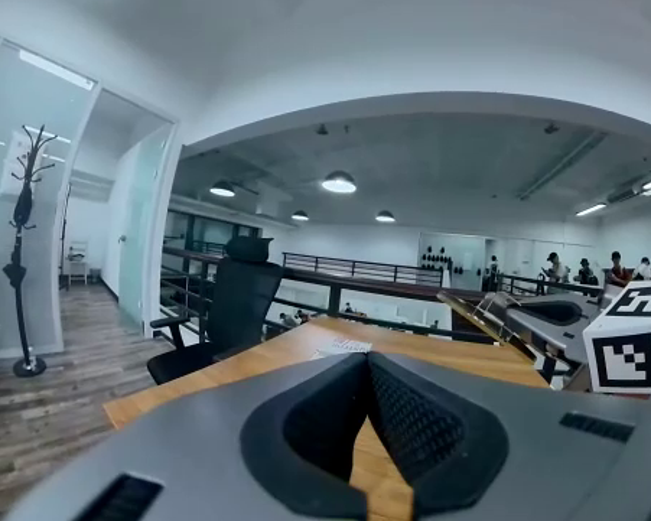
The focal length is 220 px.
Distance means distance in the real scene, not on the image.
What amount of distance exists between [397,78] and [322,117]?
2.308ft

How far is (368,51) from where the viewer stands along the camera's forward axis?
1.378 m

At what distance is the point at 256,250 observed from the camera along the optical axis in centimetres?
147.8

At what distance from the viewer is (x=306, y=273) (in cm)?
156.4

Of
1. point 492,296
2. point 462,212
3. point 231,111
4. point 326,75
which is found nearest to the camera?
point 492,296

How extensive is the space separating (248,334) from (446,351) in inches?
46.86

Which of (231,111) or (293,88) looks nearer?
(293,88)

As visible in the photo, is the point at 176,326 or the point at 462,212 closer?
the point at 176,326

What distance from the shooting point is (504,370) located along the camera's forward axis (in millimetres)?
614

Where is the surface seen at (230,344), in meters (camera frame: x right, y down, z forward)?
(-0.674, 0.580, 1.475)

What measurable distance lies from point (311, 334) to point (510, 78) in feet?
6.647

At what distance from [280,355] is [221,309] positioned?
92.6cm

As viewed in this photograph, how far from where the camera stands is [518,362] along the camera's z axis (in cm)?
64.9

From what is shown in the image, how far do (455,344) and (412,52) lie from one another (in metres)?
2.066

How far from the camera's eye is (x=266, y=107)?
72.82 inches

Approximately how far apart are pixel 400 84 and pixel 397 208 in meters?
5.335

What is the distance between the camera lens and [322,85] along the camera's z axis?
1557 millimetres

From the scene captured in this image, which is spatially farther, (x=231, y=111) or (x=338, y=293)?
(x=231, y=111)

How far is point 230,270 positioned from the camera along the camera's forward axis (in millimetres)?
1538

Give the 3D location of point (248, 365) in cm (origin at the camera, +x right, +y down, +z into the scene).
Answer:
(-25.5, 33.9, 67.9)

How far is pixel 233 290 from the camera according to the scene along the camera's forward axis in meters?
1.496

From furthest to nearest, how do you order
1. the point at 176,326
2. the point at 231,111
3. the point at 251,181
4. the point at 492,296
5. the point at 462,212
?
the point at 251,181
the point at 462,212
the point at 231,111
the point at 176,326
the point at 492,296

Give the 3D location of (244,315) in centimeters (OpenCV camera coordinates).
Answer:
(-53.8, 36.1, 143.5)
